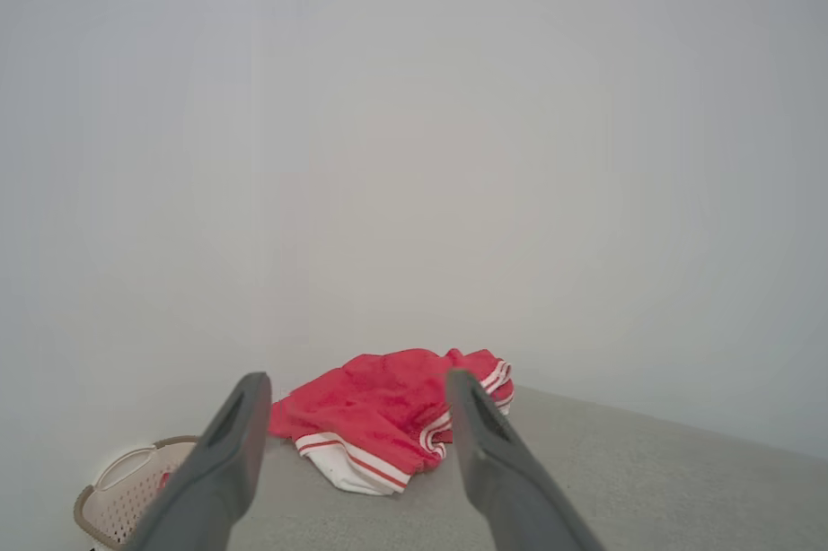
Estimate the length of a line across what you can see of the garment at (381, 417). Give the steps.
Real span ~ 19.4 cm
Endpoints: (314, 463), (479, 351)
Span in pixels = sqrt((479 - 314)**2 + (463 - 351)**2) = 199 px
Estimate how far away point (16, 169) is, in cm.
53.1
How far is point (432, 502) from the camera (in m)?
0.35
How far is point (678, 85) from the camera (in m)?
0.52
